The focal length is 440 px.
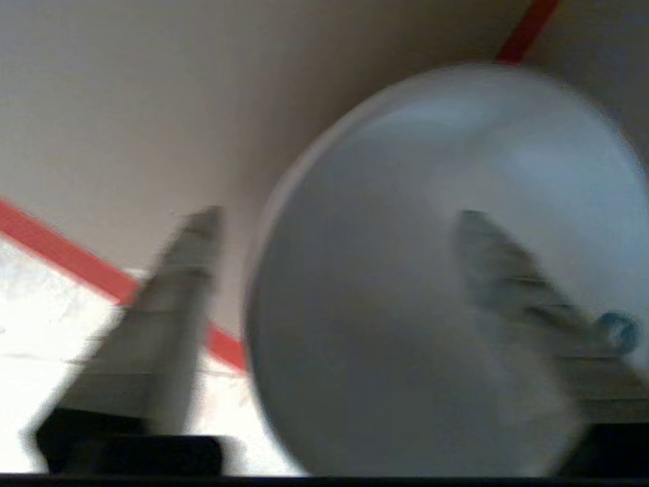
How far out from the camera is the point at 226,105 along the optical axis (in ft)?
0.456

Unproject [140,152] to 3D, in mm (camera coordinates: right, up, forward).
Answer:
(-57, 28, 133)

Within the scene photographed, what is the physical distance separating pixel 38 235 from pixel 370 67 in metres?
0.119

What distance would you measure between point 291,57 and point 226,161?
1.56 inches

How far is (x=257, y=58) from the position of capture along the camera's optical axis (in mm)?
139

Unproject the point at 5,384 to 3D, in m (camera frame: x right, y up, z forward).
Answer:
(-0.429, -0.189, 0.563)

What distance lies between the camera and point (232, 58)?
137 mm

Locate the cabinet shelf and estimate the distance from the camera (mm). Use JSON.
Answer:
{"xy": [74, 102], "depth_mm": 126}

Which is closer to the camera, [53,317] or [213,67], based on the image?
[213,67]

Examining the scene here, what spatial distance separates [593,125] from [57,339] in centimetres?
65.1

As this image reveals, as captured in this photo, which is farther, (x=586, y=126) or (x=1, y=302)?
(x=1, y=302)

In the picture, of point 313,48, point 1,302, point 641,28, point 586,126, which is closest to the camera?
point 586,126

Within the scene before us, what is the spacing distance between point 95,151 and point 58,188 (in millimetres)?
16

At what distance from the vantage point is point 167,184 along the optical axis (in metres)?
0.137

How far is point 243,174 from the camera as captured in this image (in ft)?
0.472

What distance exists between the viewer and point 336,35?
0.146 m

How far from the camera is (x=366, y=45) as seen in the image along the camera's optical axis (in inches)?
5.88

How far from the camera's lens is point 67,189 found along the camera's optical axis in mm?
129
